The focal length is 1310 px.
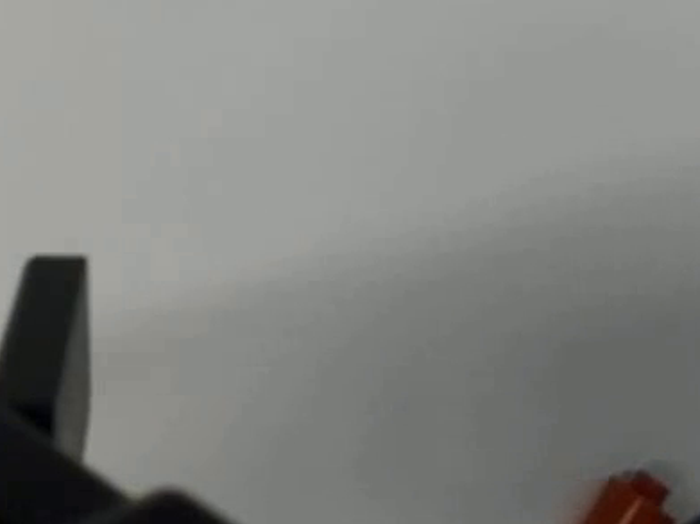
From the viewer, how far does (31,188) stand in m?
0.298

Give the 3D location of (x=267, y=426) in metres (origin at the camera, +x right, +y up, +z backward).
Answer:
(-0.021, -0.040, -0.322)

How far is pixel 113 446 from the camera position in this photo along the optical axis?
0.313m

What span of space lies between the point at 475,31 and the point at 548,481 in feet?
0.376

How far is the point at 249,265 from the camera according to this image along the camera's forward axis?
12.38 inches

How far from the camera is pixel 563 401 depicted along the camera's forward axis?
34.0 cm

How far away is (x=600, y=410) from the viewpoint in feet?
1.126

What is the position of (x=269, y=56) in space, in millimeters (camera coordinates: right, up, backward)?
(-19, 49, -307)

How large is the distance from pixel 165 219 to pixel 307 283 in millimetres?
38

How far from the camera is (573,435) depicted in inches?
13.48

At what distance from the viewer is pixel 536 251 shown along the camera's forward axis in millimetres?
332

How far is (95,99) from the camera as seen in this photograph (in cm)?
29.8

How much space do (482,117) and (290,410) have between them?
0.085m

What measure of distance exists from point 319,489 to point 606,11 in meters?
0.136

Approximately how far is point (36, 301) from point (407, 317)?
193mm

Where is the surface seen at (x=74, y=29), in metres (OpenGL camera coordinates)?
(-0.064, 0.054, -0.294)

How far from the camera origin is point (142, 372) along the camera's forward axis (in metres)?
0.312
